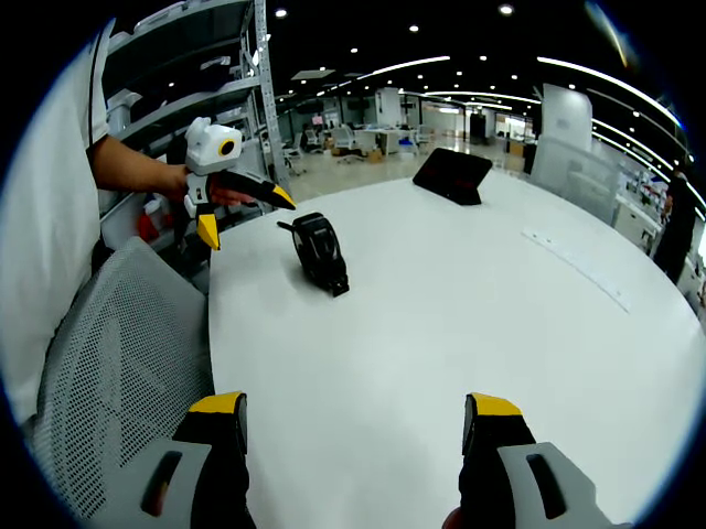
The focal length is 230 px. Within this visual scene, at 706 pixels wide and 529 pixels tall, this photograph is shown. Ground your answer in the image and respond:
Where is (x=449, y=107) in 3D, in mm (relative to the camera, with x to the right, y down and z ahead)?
(2348, -4390, 4400)

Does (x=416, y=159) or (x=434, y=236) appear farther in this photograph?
(x=416, y=159)

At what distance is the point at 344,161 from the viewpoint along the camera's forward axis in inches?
167.57

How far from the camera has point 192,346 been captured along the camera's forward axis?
0.246 meters

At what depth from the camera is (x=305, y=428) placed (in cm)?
16.8

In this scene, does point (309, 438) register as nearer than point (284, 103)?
Yes

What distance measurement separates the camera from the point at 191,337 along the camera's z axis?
0.254 metres

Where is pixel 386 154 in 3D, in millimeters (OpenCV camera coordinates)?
(601, -2555, 4263)

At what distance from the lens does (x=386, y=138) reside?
13.795 feet

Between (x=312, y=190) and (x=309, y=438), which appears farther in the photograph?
(x=312, y=190)

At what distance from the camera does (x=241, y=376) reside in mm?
209

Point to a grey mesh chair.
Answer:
(106, 364)

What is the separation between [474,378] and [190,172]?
1.424 feet

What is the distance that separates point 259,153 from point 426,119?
5.418 meters

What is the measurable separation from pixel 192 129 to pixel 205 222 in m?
0.144

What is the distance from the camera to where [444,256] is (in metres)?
0.343

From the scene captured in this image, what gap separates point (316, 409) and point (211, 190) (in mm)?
329

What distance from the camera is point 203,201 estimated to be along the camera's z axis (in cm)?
24.7
